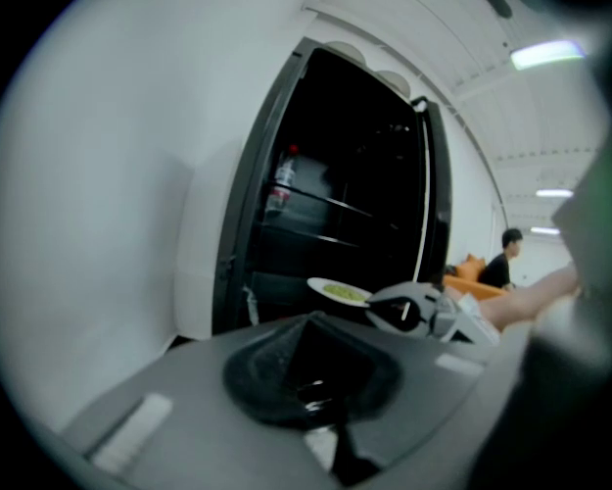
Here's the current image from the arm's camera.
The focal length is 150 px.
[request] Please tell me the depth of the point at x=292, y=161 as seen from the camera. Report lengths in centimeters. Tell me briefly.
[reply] Maybe 44 cm.
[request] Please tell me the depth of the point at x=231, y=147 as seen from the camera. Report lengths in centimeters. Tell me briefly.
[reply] Maybe 47 cm.
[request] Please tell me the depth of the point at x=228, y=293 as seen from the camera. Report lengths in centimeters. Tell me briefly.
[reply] Maybe 17 cm.
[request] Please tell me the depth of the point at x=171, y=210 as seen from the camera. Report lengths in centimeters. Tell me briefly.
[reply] Maybe 37 cm.
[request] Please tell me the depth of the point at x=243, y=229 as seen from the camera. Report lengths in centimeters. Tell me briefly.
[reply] Maybe 17 cm.
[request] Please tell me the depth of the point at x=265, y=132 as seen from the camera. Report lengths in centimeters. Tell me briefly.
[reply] Maybe 16 cm.
